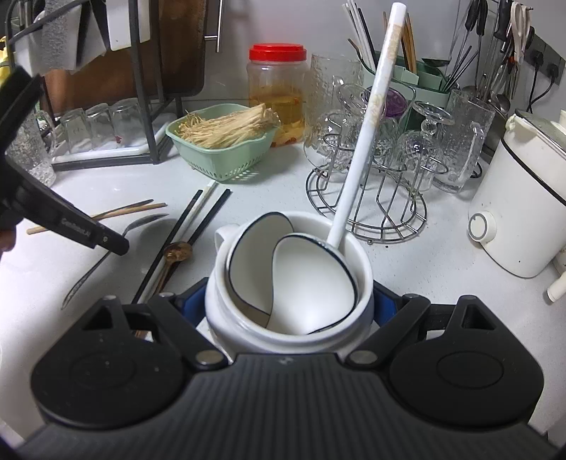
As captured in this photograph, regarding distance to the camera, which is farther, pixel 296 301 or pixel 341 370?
pixel 296 301

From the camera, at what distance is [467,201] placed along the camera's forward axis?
0.35 metres

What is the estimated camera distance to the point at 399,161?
31.4 centimetres

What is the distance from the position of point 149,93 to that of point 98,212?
0.704ft

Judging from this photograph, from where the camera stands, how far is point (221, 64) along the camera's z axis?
1.359ft

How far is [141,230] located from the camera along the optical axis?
267 millimetres

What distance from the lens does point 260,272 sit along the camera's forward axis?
9.7 cm

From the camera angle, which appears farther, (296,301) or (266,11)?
(266,11)

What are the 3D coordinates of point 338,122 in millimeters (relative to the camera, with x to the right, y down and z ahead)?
(61, -113, 294)

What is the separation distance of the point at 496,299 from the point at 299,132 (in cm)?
38.9

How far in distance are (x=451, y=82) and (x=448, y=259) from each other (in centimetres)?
31.0

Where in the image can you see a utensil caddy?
[417, 78]

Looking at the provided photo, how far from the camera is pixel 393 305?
8.9cm

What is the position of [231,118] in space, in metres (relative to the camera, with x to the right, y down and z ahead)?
(-0.073, -0.129, 0.321)

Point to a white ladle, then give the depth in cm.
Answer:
(357, 177), 9.9 cm

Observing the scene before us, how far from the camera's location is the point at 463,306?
0.07m

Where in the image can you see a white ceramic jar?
(226,315)

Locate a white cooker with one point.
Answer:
(524, 198)

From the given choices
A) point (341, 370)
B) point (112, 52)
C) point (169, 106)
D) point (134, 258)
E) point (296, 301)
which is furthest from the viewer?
point (169, 106)

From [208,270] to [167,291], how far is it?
0.04m

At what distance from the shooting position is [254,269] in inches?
3.81
